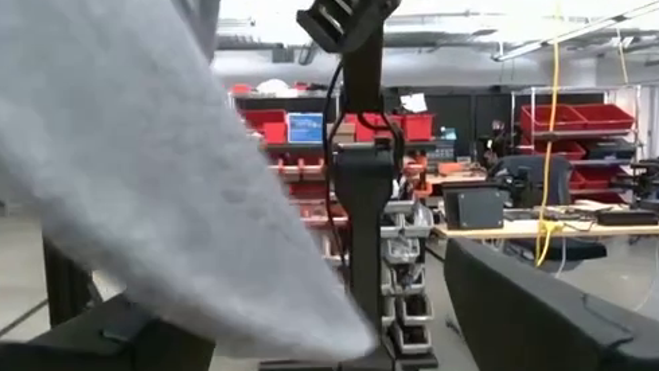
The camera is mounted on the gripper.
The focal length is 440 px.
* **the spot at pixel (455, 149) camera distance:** 16.4 feet
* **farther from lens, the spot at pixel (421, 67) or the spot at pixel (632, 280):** The spot at pixel (421, 67)
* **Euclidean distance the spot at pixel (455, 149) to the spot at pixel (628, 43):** 8.4 feet
